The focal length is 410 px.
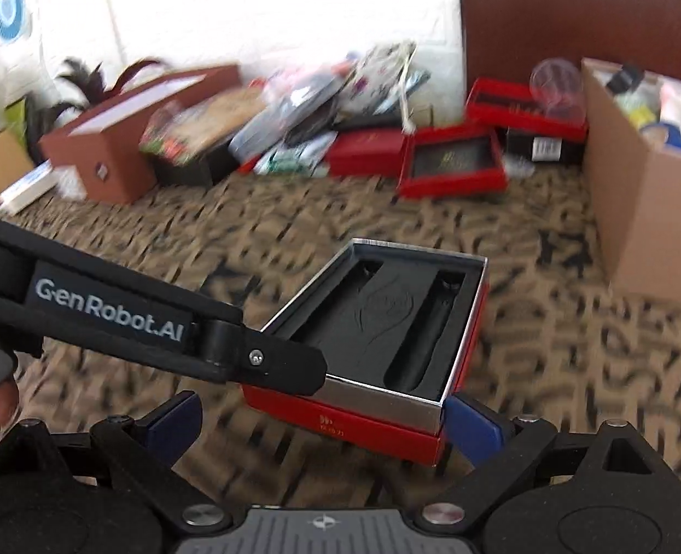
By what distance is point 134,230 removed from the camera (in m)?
0.409

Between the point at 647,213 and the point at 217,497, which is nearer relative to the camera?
the point at 217,497

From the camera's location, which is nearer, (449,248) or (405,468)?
(405,468)

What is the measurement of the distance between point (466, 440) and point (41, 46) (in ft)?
3.850

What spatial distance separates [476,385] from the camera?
0.218 meters

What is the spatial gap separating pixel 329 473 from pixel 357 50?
0.550 metres

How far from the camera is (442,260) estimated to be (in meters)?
0.214

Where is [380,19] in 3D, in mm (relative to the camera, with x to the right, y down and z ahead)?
(59, -360, 489)

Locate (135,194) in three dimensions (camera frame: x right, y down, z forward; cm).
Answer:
(-25.8, -10.8, 46.5)

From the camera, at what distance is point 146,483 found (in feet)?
0.199

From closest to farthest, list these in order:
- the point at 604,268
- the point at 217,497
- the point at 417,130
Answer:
the point at 217,497
the point at 604,268
the point at 417,130

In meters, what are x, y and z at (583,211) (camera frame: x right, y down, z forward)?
(0.232, -0.065, 0.337)

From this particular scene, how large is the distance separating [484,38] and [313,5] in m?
0.249

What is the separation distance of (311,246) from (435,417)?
0.762 feet

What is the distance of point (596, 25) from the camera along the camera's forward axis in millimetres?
359

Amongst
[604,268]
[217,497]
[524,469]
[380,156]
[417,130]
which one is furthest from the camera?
[417,130]

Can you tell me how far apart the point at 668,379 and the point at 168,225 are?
1.515ft

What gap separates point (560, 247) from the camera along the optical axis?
30.1 centimetres

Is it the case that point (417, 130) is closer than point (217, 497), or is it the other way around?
point (217, 497)

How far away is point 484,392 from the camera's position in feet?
0.699

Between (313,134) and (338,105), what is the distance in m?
0.096

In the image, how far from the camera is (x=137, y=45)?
638mm

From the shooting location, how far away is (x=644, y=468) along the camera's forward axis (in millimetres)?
63
